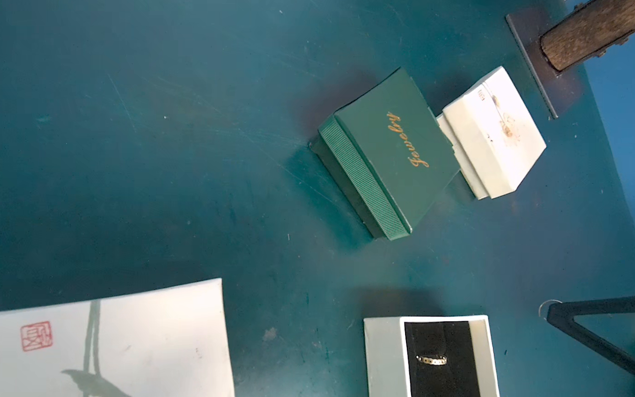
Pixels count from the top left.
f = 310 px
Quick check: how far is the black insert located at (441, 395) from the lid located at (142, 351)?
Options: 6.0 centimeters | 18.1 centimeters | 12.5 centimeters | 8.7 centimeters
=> 18.1 centimeters
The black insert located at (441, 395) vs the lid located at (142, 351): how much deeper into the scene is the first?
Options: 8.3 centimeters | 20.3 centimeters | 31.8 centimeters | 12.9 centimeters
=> 8.3 centimeters
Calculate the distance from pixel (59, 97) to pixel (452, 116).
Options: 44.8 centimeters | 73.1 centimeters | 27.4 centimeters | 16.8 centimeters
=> 27.4 centimeters
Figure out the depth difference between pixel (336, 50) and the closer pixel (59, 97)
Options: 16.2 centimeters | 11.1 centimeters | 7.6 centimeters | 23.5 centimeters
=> 11.1 centimeters
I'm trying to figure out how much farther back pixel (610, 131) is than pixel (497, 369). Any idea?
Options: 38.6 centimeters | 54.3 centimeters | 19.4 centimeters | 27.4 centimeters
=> 27.4 centimeters
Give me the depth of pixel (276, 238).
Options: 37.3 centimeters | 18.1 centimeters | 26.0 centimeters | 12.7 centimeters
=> 18.1 centimeters
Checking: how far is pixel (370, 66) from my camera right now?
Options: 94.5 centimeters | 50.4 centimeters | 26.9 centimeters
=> 26.9 centimeters
